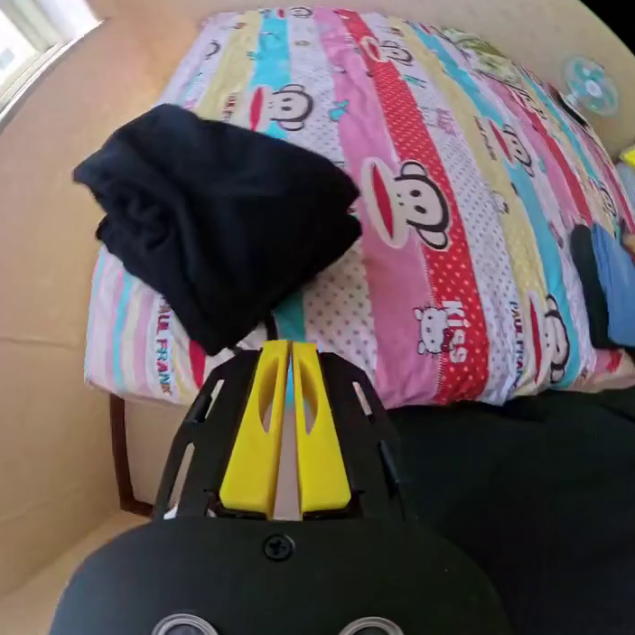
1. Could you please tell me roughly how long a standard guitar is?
A standard full-size guitar is about one metre long.
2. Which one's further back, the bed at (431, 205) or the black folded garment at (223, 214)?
The farther one is the bed.
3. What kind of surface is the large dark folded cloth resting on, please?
A bed with a striped sheet
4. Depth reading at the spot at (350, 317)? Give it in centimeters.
Maybe 40.2 cm.
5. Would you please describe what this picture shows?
A black and yellow gripper is in front of a bed with a colorful striped, monkey-print sheet, with a folded dark garment and other clothes lying on it.
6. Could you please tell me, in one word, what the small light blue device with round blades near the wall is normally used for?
Cooling
